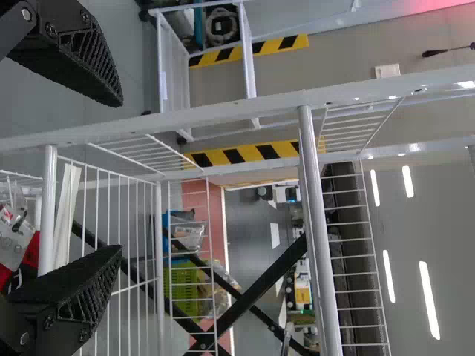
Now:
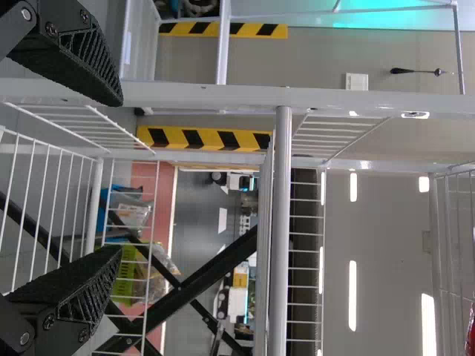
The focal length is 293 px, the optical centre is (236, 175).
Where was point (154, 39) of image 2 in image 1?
[185, 73]
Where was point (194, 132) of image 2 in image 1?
[234, 150]
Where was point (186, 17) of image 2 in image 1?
[211, 47]
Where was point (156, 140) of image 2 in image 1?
[200, 163]
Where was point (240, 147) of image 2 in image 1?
[279, 158]
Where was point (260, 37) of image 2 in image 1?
[283, 50]
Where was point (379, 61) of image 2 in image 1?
[408, 48]
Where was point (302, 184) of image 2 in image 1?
[340, 177]
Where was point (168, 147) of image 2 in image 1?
[212, 167]
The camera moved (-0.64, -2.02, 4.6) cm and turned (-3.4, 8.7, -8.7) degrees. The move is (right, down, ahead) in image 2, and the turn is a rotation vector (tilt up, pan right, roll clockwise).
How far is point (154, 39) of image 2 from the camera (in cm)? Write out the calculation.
Match in image 1: (185, 73)
Lens distortion: small
Corrected for the turn = (185, 73) rotated by (3.4, -8.7, 8.7) degrees = (155, 39)
Parallax in x = 155 - 154 = 1 px, too small to triangulate
Estimated depth: about 158.3 cm
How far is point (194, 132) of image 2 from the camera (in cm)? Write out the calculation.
Match in image 1: (234, 150)
Lens distortion: small
Corrected for the turn = (234, 150) rotated by (3.4, -8.7, 8.7) degrees = (194, 129)
Parallax in y = 129 - 132 = -3 px, too small to triangulate
Estimated depth: about 151.3 cm
